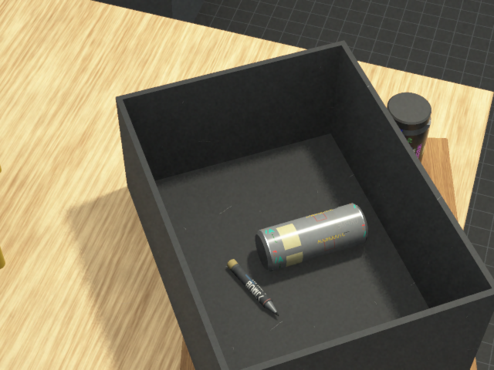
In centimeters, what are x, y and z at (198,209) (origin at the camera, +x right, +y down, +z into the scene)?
(-6.3, 3.2, 125.8)

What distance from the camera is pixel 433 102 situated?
1391mm

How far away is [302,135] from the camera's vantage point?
1326 millimetres

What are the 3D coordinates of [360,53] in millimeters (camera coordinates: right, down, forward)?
(296, -343, 2503)

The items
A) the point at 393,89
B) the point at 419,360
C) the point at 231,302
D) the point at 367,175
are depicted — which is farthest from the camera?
the point at 393,89

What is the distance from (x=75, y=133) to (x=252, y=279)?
35.1cm

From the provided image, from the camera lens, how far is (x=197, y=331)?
1.016 metres

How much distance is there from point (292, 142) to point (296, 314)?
274 millimetres

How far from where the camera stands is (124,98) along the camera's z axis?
1151 mm

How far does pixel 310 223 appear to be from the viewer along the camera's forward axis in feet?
3.870

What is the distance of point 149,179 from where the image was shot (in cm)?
107.4

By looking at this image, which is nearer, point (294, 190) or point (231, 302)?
point (231, 302)

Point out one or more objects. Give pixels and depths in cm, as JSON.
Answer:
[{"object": "marker", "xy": [252, 286], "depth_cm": 117.0}]

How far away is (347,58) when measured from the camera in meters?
1.207

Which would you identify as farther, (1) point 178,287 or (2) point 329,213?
(2) point 329,213

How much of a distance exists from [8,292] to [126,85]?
37.6 centimetres

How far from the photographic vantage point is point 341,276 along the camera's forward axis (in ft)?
3.921

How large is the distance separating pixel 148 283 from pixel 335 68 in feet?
1.196
